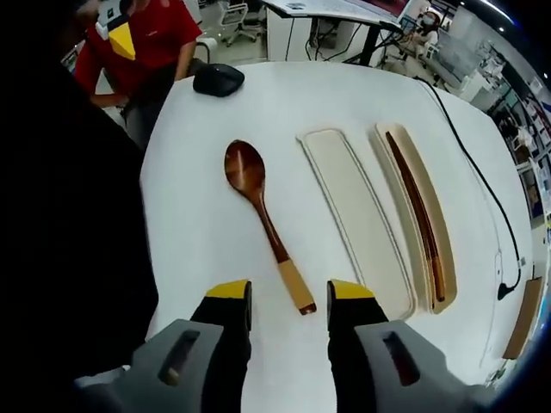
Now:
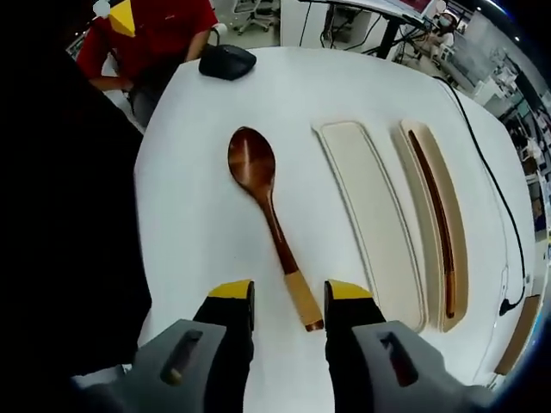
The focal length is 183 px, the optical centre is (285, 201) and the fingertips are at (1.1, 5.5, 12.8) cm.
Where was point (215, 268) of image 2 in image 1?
[217, 263]
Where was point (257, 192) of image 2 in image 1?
[251, 195]
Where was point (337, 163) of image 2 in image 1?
[320, 168]
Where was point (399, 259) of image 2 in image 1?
[383, 250]
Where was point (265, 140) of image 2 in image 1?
[255, 151]
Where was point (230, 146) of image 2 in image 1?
[226, 157]
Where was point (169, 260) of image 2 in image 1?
[175, 260]
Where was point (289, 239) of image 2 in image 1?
[280, 234]
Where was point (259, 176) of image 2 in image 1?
[252, 181]
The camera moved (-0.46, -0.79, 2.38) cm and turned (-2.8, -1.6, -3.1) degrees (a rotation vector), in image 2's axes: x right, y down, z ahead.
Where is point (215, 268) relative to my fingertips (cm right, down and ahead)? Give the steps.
Match in image 1: (217, 263)
Lens distortion: small
Corrected for the turn = (217, 263) rotated by (2.8, 1.6, 3.1) degrees = (221, 249)
Parallax in y = 249 - 268 = -19 px
Pixels from centre = 249 - 201 = 48 px
Depth = (focal length * move down - pixels from centre * move ahead) / parallax = (183 * (-0.79) - 48 * 2.38) / (-19) = (-144.57 - 114.24) / (-19) = -258.81 / (-19) = 13.6 cm
Right of the camera ≈ -5.7 cm
Down from the camera ≈ 5.5 cm
Offset = (right, down, depth) - fingertips = (-5.7, 5.5, 13.6) - (1.1, 5.5, 12.8) = (-6.8, 0.0, 0.8) cm
Is that point where the fingertips would close? no
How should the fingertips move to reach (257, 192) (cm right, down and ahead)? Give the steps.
Match in image 1: (251, 195)
Lens distortion: small
Corrected for the turn = (251, 195) rotated by (2.8, 1.6, 3.1) degrees = (257, 184)
Parallax in y = 184 - 192 = -8 px, too small to triangulate
Depth by eye ≈ 14.8 cm
Right of the camera = (x - centre x) * depth / focal length = (257 - 285) * 14.8 / 183 = -2.3 cm
Down from the camera = (y - centre y) * depth / focal length = (192 - 201) * 14.8 / 183 = -0.7 cm
Offset = (right, down, depth) - fingertips = (-2.3, -0.7, 14.8) - (1.1, 5.5, 12.8) = (-3.4, -6.2, 2.0) cm
Is that point where the fingertips would close? no
